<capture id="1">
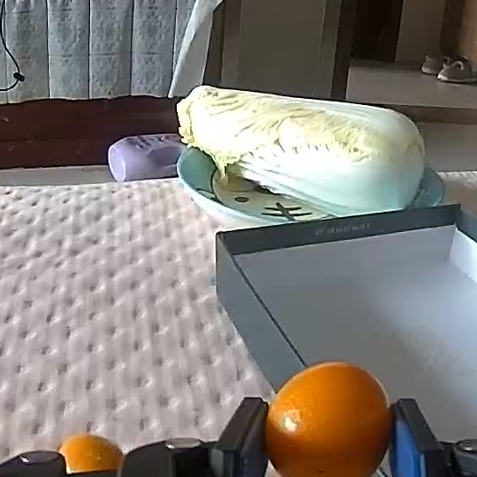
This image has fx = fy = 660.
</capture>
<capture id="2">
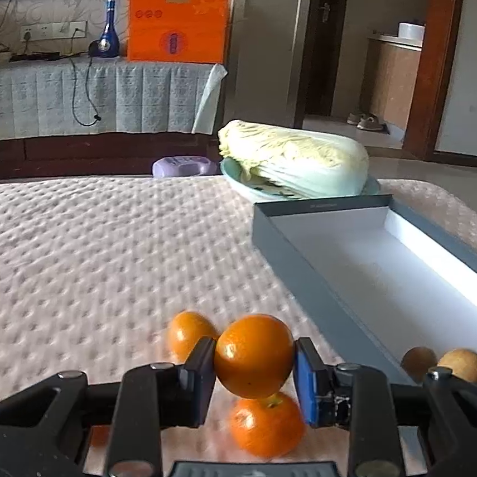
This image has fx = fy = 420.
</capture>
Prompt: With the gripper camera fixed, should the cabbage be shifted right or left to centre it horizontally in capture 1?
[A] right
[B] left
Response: B

